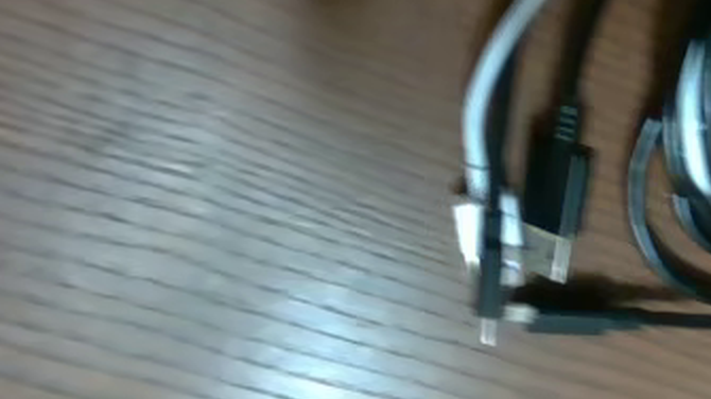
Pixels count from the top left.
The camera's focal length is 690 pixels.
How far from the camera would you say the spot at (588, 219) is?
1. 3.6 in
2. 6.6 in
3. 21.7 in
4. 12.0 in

2

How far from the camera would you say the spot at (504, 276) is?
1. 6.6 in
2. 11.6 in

1

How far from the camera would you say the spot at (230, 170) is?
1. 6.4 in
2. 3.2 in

1

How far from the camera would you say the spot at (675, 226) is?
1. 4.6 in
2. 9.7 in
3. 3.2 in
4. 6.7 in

4

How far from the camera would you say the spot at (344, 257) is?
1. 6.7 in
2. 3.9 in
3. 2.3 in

1

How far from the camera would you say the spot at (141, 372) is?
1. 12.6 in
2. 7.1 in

2

